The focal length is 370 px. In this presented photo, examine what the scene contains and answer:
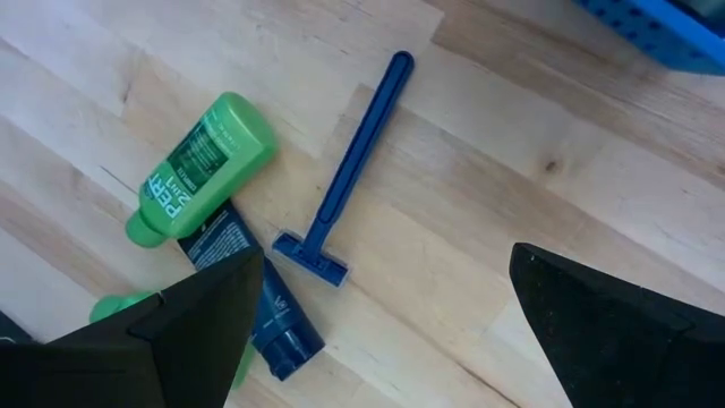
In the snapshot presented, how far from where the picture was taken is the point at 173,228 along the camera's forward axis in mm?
191

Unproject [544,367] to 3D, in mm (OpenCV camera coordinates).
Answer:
(87, 78, 172)

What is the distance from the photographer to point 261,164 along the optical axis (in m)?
0.18

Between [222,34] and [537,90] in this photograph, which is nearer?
[537,90]

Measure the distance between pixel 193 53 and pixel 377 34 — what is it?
0.339ft

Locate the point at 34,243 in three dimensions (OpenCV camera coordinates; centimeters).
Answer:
(-22.9, 2.9, 25.6)

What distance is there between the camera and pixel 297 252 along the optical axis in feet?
0.62

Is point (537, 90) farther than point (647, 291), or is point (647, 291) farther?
point (537, 90)

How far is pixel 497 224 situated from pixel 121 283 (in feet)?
0.77

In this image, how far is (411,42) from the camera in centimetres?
16.7

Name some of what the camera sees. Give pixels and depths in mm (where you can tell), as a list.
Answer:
- dark tube (261,317)
- green bottle (204,164): 175 mm

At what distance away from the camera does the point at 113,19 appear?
0.690 ft

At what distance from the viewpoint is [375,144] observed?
178mm

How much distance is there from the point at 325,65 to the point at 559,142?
11.2 centimetres

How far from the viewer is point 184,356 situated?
6.6 cm

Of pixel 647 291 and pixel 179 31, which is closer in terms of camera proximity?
pixel 647 291

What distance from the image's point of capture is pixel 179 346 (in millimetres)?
65

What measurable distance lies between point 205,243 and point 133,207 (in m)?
0.06
